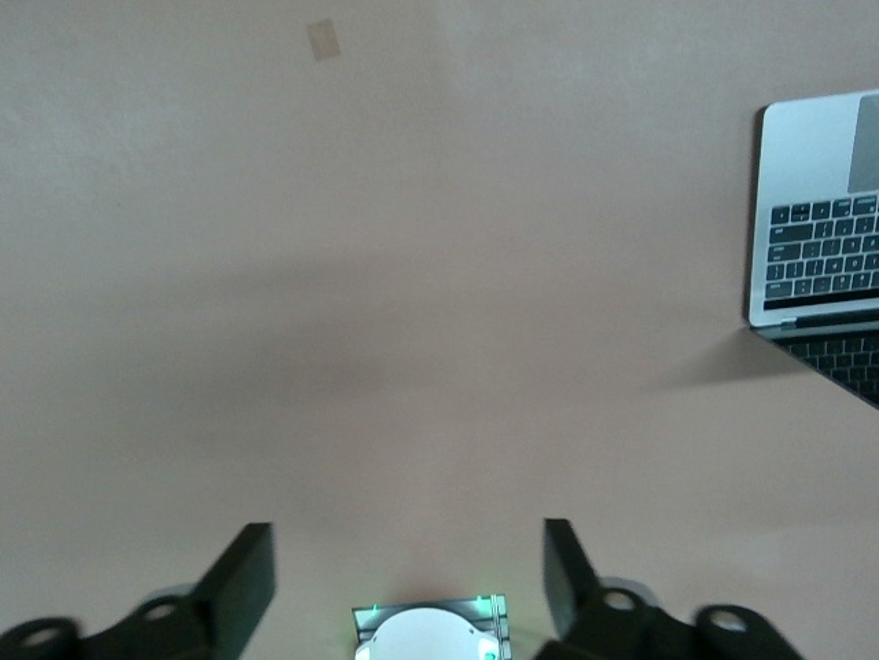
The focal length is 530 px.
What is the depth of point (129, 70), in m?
0.467
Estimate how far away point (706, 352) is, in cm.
55.2
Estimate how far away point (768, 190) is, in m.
0.491
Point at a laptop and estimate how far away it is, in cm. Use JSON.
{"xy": [813, 301], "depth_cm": 52.7}
